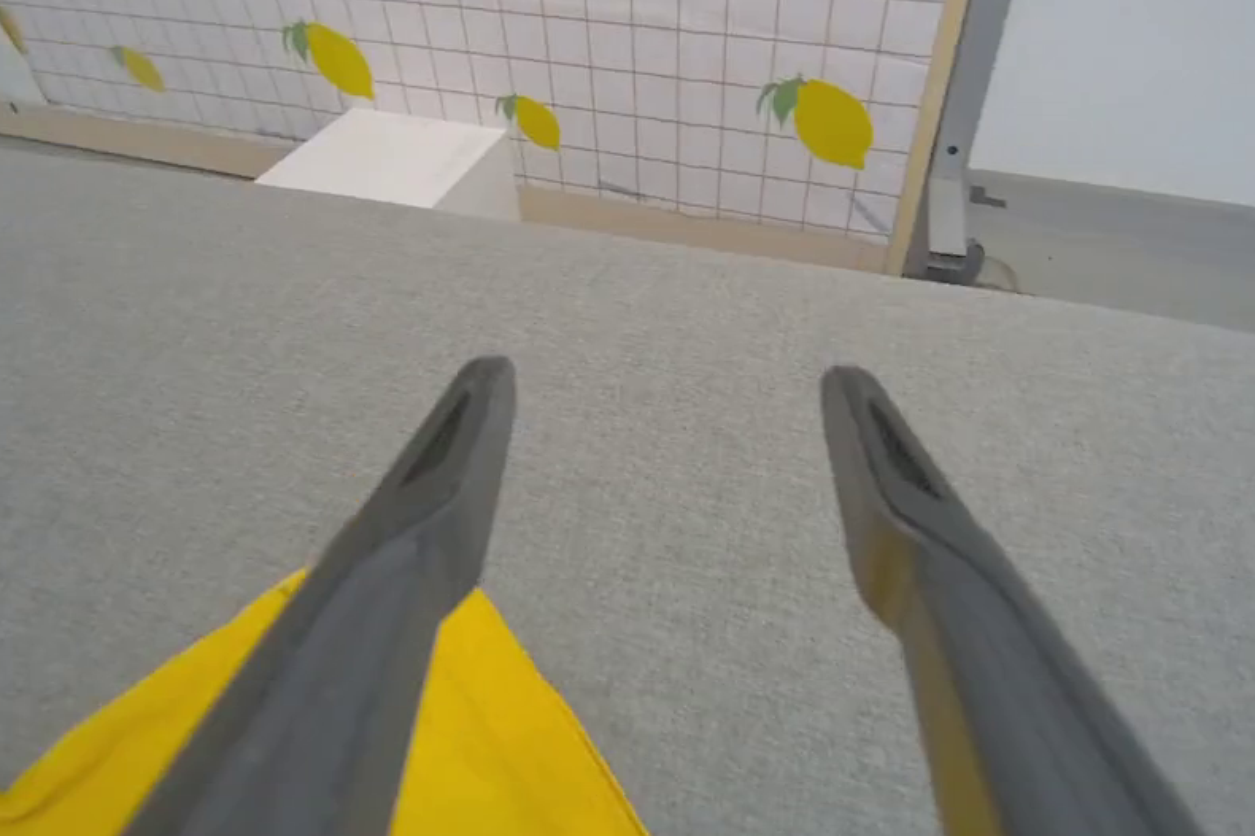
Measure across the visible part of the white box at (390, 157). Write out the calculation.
Actual size ≈ 24.5 cm
Endpoints: (300, 144), (512, 175)
Size in the image = √((512 − 300)² + (175 − 144)²) = 214 px
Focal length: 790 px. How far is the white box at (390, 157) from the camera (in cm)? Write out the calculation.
Depth = focal length × actual size ÷ size in the image = 790 × 24.5 ÷ 214 = 90.4 cm
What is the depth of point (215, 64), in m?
0.998
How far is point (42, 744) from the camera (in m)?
0.196
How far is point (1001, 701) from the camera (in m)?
0.062
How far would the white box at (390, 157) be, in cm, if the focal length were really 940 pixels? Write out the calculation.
Depth = focal length × actual size ÷ size in the image = 940 × 24.5 ÷ 214 = 107.6 cm
